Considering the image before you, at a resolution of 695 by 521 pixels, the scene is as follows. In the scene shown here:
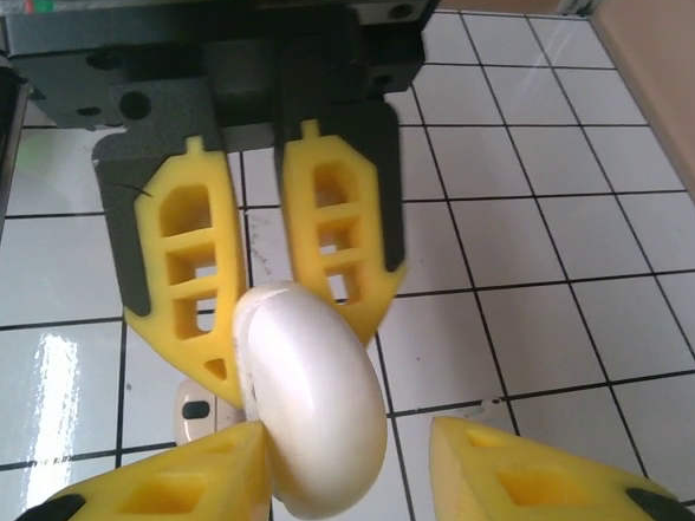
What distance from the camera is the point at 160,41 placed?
0.303ft

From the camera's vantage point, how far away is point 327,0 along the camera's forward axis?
0.098 m

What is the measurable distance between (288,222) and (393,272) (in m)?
0.028

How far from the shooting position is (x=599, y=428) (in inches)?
15.22

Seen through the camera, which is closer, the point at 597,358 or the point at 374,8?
the point at 374,8

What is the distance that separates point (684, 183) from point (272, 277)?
0.500 meters

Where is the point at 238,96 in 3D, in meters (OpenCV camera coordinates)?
(-0.028, -0.042, 0.119)

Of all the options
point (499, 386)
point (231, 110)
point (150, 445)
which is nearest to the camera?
point (231, 110)

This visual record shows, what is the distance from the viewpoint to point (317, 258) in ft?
0.356

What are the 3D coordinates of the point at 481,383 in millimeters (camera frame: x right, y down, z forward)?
(112, 102, 388)

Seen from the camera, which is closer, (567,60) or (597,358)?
(597,358)

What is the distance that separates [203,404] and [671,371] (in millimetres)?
410

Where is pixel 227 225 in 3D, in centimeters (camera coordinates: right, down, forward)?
(-2.6, -0.8, 10.2)

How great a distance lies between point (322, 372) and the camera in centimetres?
8.2

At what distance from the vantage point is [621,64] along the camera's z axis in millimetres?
652

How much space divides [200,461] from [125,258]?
0.161ft

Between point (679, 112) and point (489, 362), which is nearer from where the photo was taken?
point (489, 362)

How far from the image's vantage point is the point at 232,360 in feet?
0.357

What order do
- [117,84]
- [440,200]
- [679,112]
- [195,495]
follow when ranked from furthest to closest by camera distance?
[679,112] > [440,200] > [117,84] > [195,495]

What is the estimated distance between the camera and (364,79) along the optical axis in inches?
4.05

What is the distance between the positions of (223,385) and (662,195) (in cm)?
58.2

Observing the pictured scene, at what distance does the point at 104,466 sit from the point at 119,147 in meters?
0.296

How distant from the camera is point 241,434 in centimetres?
8.1
